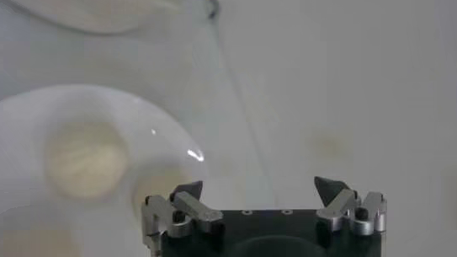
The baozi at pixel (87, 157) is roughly 0.08 meters across.
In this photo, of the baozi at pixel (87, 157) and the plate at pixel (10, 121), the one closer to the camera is the plate.
